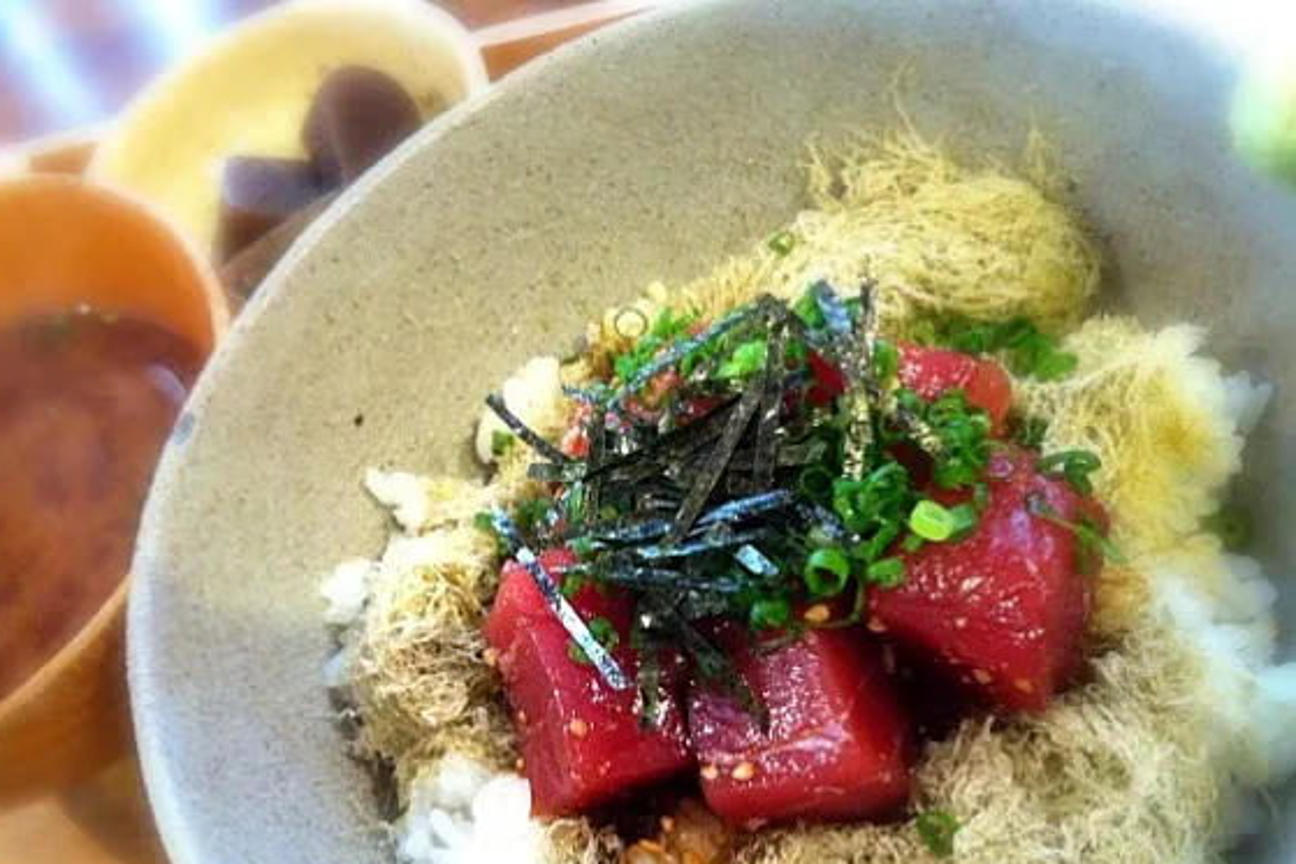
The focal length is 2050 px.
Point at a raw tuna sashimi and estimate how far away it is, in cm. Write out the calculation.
Position in the image: (580, 700)
Edges: (511, 566), (627, 791)
Span in pixels = sqrt((627 - 511)^2 + (791 - 566)^2) = 253 px
True span ≈ 2.8 cm
Distance from the camera = focal length * true span / span in pixels = 2050 * 2.8 / 253 = 22.7 cm
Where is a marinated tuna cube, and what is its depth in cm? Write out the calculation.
Position in the image: (803, 730)
Edges: (689, 716), (907, 744)
Span in pixels = sqrt((907 - 689)^2 + (744 - 716)^2) = 220 px
True span ≈ 2.4 cm
Distance from the camera = focal length * true span / span in pixels = 2050 * 2.4 / 220 = 22.4 cm
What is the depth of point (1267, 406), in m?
0.241
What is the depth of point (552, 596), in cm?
23.4
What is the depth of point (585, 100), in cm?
26.9
